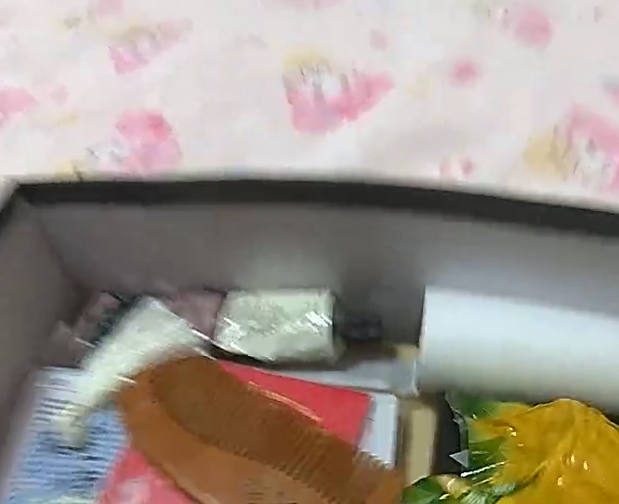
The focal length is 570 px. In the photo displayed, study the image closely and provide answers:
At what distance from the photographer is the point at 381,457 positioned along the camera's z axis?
20.7 centimetres

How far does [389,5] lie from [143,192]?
396mm

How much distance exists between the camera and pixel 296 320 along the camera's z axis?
241 mm

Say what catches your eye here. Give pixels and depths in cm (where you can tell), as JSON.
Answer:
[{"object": "comb", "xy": [256, 474], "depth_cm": 20.2}, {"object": "snack packet", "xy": [591, 493]}, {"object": "box", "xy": [349, 195], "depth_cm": 21.3}]

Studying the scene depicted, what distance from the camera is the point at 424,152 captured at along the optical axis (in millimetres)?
361

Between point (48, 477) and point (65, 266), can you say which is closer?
point (48, 477)

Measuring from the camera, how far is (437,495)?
0.567 ft

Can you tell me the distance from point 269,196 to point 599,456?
0.485 ft

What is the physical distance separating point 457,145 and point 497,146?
0.088 ft

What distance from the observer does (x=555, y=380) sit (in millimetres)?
205

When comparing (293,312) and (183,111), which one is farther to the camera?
(183,111)

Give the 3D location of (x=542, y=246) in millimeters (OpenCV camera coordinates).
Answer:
(86, -6, 204)

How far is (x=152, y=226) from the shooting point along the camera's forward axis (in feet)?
0.772

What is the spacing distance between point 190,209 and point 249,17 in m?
0.368

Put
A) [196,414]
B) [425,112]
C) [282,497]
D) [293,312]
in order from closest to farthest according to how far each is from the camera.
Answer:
[282,497], [196,414], [293,312], [425,112]

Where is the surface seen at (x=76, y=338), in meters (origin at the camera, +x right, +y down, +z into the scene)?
(-0.112, 0.038, 0.260)

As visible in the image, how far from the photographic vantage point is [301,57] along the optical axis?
0.458 m

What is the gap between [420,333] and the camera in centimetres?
24.2
